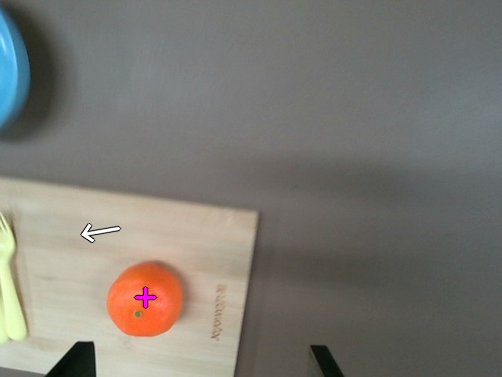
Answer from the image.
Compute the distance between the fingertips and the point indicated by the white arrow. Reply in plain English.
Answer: My estimate: 27.3 cm.
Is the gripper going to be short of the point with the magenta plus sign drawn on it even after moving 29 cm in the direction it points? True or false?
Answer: False
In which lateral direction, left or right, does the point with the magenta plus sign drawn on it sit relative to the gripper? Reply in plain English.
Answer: Looks like left.
